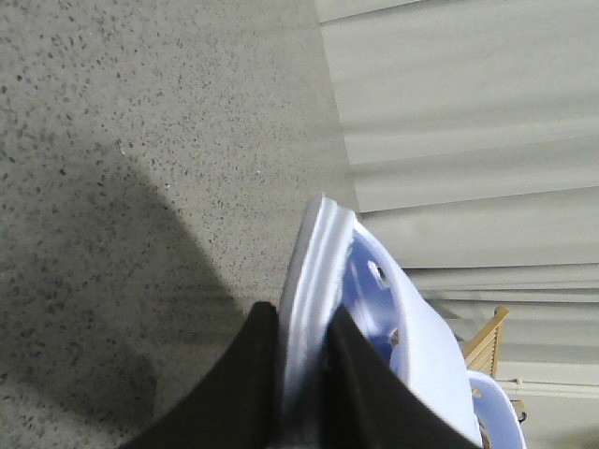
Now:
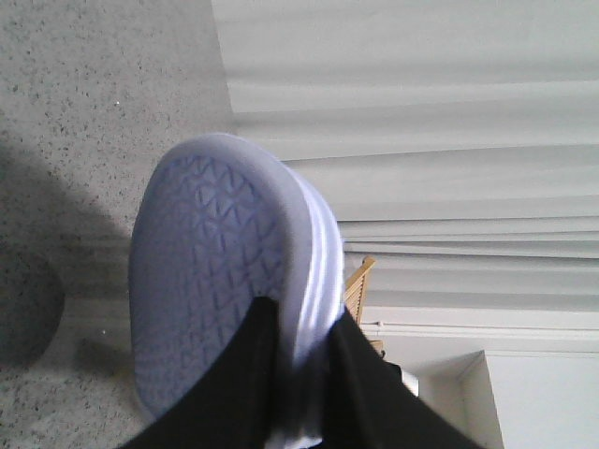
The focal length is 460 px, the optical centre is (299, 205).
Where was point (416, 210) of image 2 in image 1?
[554, 253]
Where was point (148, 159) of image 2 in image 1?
[282, 219]
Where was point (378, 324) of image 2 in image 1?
[516, 381]
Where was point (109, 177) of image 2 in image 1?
[253, 239]
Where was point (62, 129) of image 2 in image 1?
[219, 201]
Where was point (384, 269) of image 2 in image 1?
[520, 320]
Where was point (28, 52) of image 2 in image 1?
[194, 140]
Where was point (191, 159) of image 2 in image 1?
moved
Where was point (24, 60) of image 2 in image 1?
[192, 147]
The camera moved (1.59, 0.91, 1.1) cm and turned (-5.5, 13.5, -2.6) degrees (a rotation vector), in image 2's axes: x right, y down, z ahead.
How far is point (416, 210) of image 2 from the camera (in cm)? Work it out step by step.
Same point in image 1: (554, 253)
Lens distortion: small
Without the rotation = (554, 253) rotated by (5.5, -13.5, 2.6) degrees = (424, 214)
Disparity in x = 424 − 416 = 8 px, too small to triangulate
Depth by eye ≈ 98.5 cm
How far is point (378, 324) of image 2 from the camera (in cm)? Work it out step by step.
Same point in image 1: (516, 381)
Lens distortion: small
Without the rotation = (516, 381) rotated by (5.5, -13.5, 2.6) degrees = (384, 327)
Disparity in x = 384 − 378 = 6 px, too small to triangulate
Depth by eye ≈ 147.2 cm
